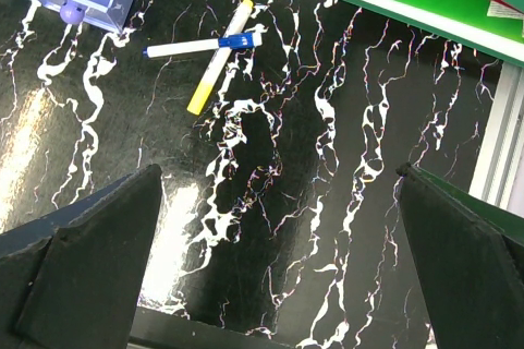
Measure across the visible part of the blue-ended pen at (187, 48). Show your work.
True size ≈ 10.9 cm
Endpoints: (145, 54), (261, 38)
Apparent size = √((261 - 145)² + (54 - 38)²) = 117 px
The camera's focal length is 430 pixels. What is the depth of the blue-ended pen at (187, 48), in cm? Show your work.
Depth = focal length · true size / apparent size = 430 · 10.9 / 117 = 40.1 cm
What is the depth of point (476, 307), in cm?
9.0
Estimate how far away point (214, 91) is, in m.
0.41
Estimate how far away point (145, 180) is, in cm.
13.4
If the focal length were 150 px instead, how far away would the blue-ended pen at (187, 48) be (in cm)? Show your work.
Depth = focal length · true size / apparent size = 150 · 10.9 / 117 = 14.0 cm
